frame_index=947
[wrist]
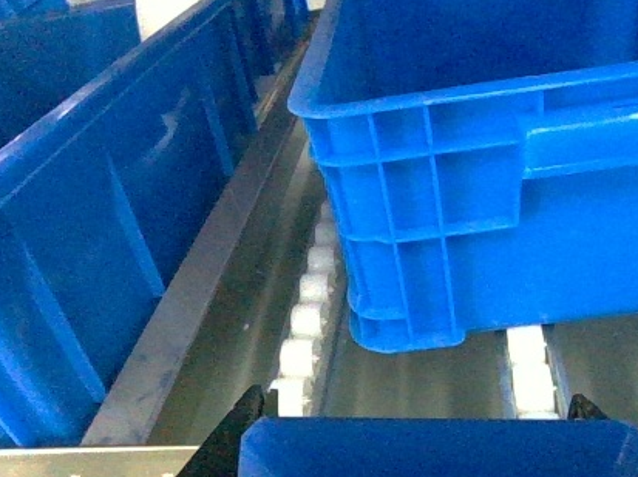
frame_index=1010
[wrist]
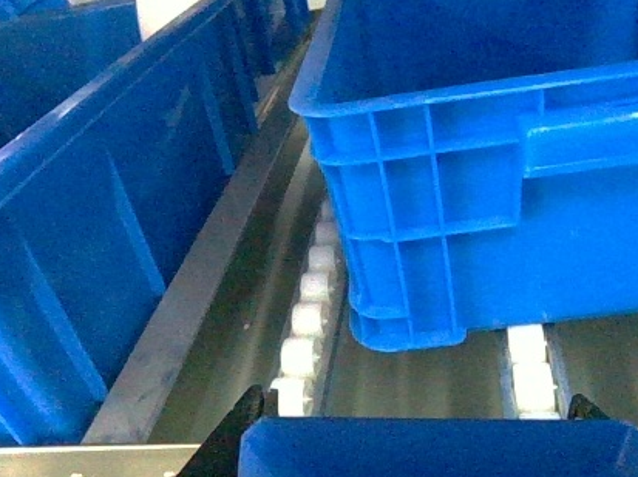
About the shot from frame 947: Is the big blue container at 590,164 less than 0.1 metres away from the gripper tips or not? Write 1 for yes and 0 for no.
0

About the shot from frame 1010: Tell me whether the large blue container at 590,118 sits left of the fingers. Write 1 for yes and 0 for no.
0

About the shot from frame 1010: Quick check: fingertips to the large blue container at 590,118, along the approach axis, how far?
0.199 metres

